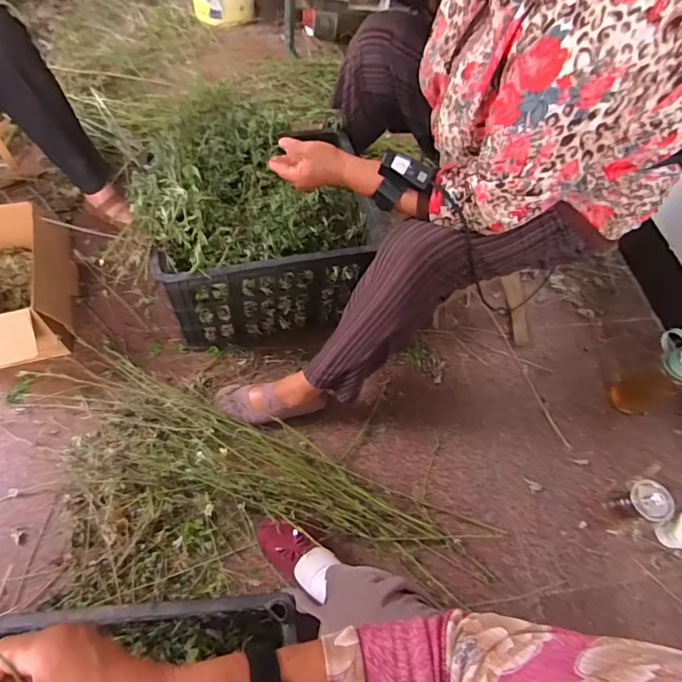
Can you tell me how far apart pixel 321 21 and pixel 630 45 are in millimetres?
1494

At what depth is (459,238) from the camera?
0.662m

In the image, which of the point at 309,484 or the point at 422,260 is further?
the point at 309,484

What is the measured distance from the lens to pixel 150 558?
2.454ft

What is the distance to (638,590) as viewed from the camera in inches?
33.46

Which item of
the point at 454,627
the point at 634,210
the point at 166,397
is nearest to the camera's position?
the point at 454,627

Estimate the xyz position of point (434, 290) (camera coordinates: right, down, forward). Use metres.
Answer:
(0.140, -0.074, 0.698)

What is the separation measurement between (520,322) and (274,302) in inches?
24.99

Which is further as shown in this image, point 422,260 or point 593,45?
point 422,260

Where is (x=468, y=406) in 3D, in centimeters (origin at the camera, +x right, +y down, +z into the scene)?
(28.8, 15.5, 102.7)

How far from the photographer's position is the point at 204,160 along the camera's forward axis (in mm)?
917

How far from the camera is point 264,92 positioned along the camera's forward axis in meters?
1.634

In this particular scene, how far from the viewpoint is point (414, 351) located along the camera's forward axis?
1079 mm

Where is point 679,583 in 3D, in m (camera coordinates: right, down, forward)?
(0.643, 0.467, 0.860)

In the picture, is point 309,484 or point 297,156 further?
point 309,484

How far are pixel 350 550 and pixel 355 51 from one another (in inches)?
39.25

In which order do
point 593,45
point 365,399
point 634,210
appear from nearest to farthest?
point 593,45
point 634,210
point 365,399

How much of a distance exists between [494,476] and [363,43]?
918mm

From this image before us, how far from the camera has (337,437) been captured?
937 millimetres

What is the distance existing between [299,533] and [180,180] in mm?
708

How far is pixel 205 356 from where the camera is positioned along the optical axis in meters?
0.999

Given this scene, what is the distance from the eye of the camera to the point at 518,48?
56.4 cm

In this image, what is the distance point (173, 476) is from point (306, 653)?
62.1 centimetres
